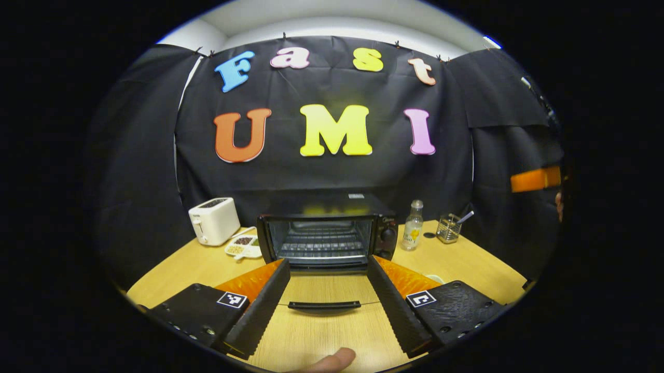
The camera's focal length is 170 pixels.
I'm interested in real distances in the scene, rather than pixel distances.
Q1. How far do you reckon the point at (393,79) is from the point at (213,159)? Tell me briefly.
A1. 1028 millimetres or so.

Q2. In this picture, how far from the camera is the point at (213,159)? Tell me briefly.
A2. Estimated at 649 millimetres.

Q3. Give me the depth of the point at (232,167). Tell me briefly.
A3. Approximately 678 millimetres.

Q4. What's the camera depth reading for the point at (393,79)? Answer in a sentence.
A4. It's 639 millimetres away.

